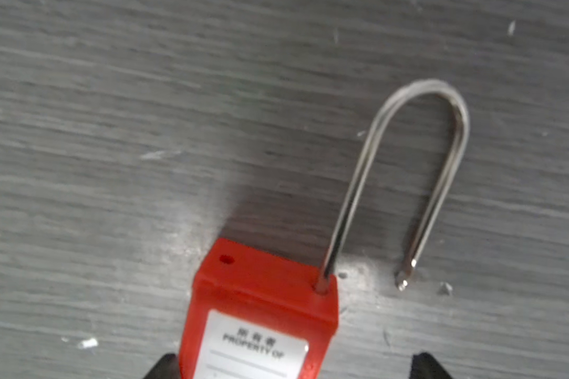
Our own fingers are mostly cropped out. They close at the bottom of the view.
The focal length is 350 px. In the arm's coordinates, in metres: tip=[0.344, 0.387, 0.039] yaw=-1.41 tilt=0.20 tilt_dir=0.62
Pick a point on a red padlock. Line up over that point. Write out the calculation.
Red padlock: at (264, 308)
Where the gripper would land: (295, 370)
Offset right in the image ≈ -0.008 m
Offset up in the image ≈ 0.019 m
Image right, in the arm's axes = (cos(yaw), sin(yaw)) = (cos(-1.41), sin(-1.41)) = (0.160, -0.987)
Image up, in the arm's axes = (-sin(yaw), cos(yaw)) = (0.987, 0.160)
Move = offset right × image right + offset up × image up = -0.008 × (0.160, -0.987) + 0.019 × (0.987, 0.160) = (0.017, 0.011) m
Goal = tip + move = (0.344, 0.387) + (0.017, 0.011) = (0.361, 0.398) m
Distance to move = √(0.017² + 0.011²) = 0.02025 m
Lined up to begin with (within 0.02 m)? 0.02025 ≥ 0.02, so no
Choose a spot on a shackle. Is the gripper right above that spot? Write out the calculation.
Shackle: at (424, 87)
Where the gripper would land: (295, 370)
Offset right in the image ≈ 0.032 m
Offset up in the image ≈ 0.069 m
Image right, in the arm's axes = (cos(yaw), sin(yaw)) = (cos(-1.41), sin(-1.41)) = (0.160, -0.987)
Image up, in the arm's axes = (-sin(yaw), cos(yaw)) = (0.987, 0.160)
Move = offset right × image right + offset up × image up = 0.032 × (0.160, -0.987) + 0.069 × (0.987, 0.160) = (0.073, -0.021) m
Goal = tip + move = (0.344, 0.387) + (0.073, -0.021) = (0.417, 0.366) m
Distance to move = √(0.073² + (-0.021)²) = 0.076 m
Lined up (within 0.02 m)? 0.076 ≥ 0.02, so no
